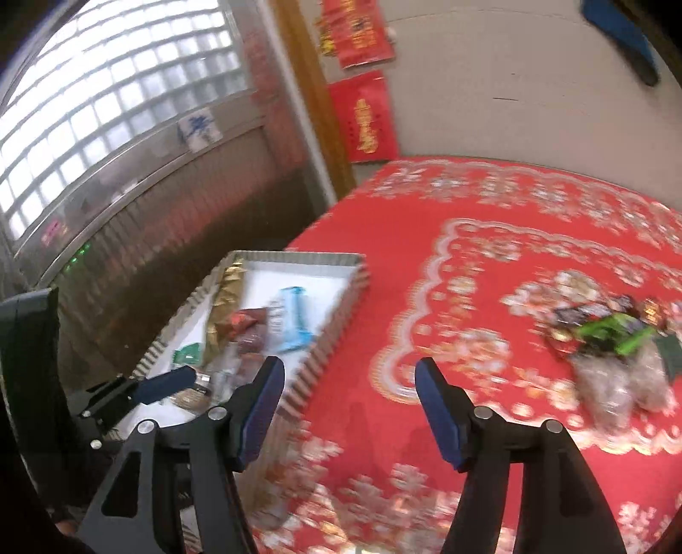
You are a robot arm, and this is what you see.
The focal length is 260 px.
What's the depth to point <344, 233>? 15.6 in.
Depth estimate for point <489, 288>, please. 9.7 in.
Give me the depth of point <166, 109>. 12.7 in.
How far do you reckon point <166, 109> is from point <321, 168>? 18.1 in.
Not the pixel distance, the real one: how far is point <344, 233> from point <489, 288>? 9.1 in.
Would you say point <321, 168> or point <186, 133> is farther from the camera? Point <321, 168>.
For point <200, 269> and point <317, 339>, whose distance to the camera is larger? Point <200, 269>.
